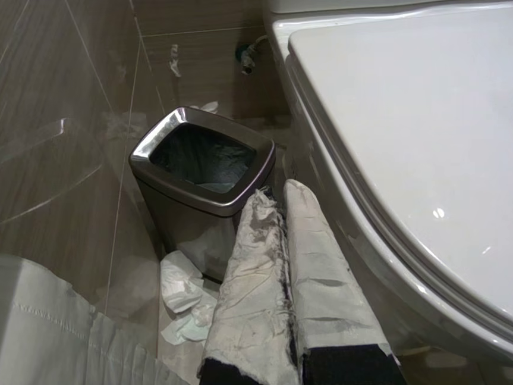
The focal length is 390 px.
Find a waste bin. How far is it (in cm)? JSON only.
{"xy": [203, 159], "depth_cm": 75.5}
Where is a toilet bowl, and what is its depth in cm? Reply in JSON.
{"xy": [453, 96], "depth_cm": 46.1}
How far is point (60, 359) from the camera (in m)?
0.20
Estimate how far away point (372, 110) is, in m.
0.46
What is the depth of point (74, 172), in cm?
46.6
